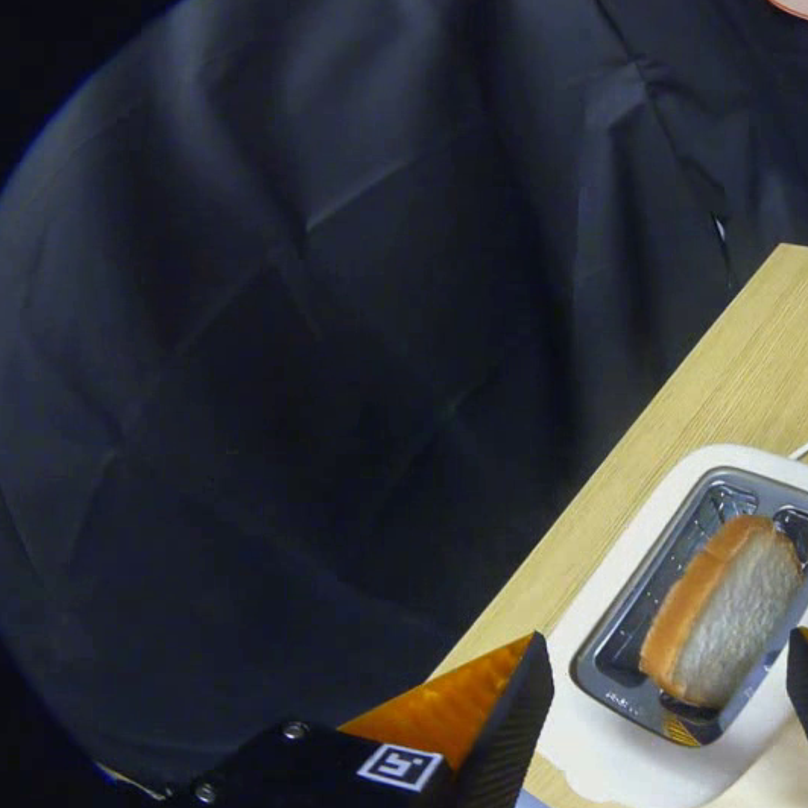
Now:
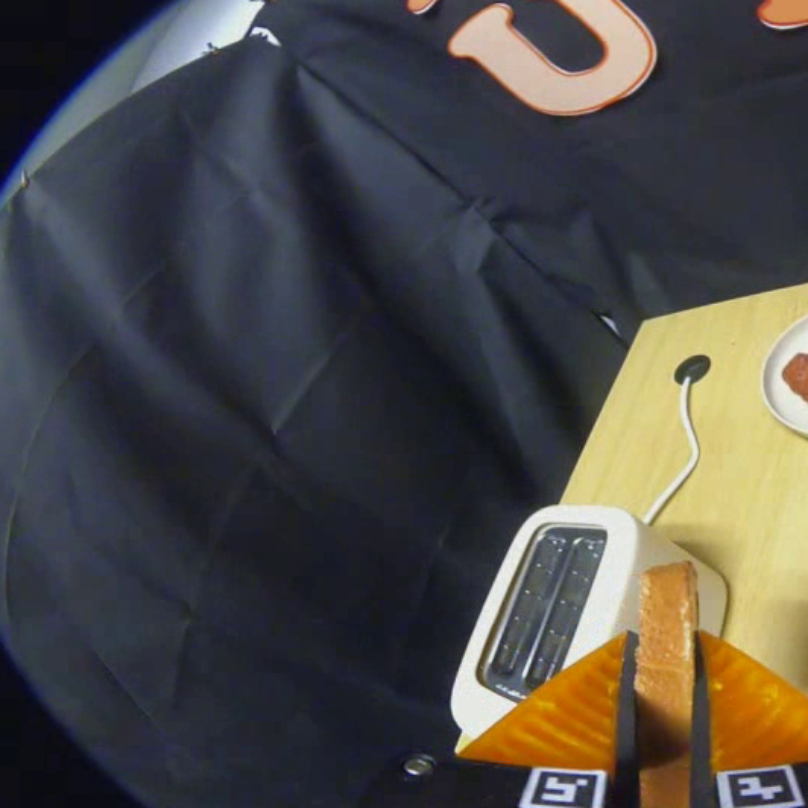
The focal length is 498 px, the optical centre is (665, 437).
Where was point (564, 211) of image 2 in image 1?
[740, 100]
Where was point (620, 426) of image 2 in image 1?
[742, 350]
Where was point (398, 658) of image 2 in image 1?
[358, 540]
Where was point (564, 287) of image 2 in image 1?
[696, 176]
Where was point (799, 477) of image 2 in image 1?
out of view
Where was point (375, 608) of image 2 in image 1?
[351, 476]
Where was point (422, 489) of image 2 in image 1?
[454, 348]
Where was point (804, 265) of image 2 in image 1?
out of view
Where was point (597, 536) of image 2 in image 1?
out of view
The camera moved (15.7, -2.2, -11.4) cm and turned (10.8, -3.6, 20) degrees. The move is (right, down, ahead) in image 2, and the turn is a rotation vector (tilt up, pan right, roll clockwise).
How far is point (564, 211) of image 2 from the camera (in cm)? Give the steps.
In image 1: (740, 100)
Lens distortion: too large to triangulate
Depth by eye ≈ 85.8 cm
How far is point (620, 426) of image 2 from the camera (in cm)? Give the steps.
In image 1: (742, 350)
Lens distortion: too large to triangulate
Depth by eye ≈ 67.8 cm
